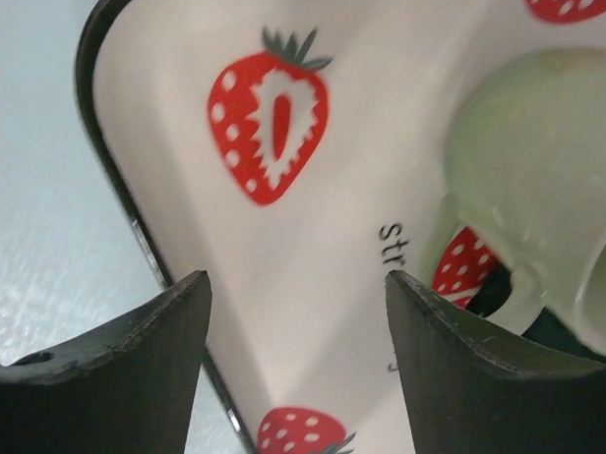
**Tell me the distance from the viewpoint to the spot at pixel <169, 132>. Use inches. Reply in plain English.**
Measured from the camera, the spot at pixel <169, 132> is 6.1 in away.

**Say the depth of the spot at pixel <257, 312>. Use inches. Reply in plain English.**
From where the picture was taken, the spot at pixel <257, 312> is about 8.3 in away.

**Measure how far the spot at pixel <186, 147> and the spot at pixel <431, 299> are from each other. Use inches. Reply in plain English.**
The spot at pixel <431, 299> lies at a distance from the spot at pixel <186, 147> of about 4.1 in.

**What distance separates the spot at pixel <431, 299> from the camera in inches? Reply in plain English.**
The distance between the lens and the spot at pixel <431, 299> is 4.3 in.

**How far away from the viewer does the spot at pixel <207, 227> sit in inches? Reply in plain English.**
Measured from the camera, the spot at pixel <207, 227> is 7.1 in away.

**what depth is the spot at pixel <186, 147> at
Use inches. Reply in plain English.**
The camera sees the spot at pixel <186, 147> at a depth of 6.3 in.

**distance from camera to the spot at pixel <479, 100> in inches? Reply in plain English.**
In camera coordinates, the spot at pixel <479, 100> has a depth of 7.0 in.

